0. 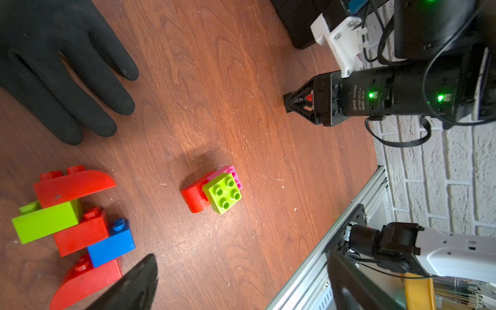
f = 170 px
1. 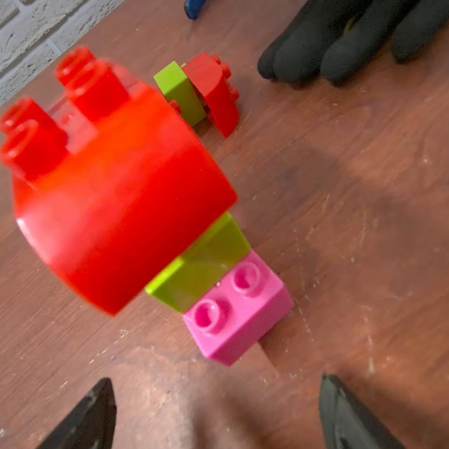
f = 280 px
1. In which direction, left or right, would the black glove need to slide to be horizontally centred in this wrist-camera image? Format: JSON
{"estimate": "left"}
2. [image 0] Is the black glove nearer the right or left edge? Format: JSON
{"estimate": "left"}
